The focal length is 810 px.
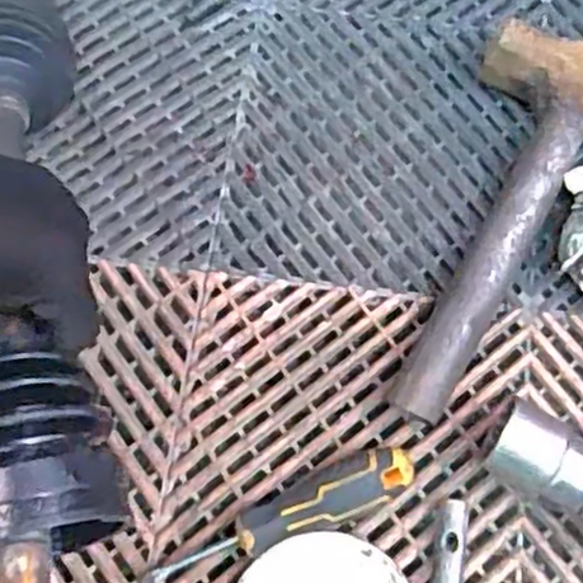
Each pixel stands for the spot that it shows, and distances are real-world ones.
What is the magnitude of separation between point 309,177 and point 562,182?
160mm

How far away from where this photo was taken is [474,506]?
458mm

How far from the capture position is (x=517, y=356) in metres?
0.483

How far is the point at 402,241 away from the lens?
506 millimetres

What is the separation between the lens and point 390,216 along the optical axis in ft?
1.674

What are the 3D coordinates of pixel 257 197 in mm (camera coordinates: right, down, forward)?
(-21, -61, 521)

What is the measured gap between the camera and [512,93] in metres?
0.506

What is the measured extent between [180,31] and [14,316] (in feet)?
0.922

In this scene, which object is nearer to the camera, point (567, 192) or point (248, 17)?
point (567, 192)

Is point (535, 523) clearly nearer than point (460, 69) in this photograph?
Yes

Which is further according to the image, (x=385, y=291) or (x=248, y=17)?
(x=248, y=17)

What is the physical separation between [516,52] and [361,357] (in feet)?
0.708

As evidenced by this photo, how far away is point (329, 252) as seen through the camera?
0.509 metres

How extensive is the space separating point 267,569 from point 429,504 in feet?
0.312

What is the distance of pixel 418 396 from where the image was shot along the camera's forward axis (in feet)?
1.456

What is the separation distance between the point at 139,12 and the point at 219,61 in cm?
6.9

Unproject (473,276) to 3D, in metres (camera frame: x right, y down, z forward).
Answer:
(0.106, -0.009, 0.462)

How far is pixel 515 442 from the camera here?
1.409 ft

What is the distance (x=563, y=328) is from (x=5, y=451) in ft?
1.064

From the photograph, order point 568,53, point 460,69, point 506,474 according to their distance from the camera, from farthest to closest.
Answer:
point 460,69
point 568,53
point 506,474

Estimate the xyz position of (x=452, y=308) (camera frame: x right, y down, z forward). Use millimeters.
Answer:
(93, 9, 459)

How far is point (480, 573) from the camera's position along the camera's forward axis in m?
0.449

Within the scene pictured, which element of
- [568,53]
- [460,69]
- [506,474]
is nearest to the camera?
[506,474]
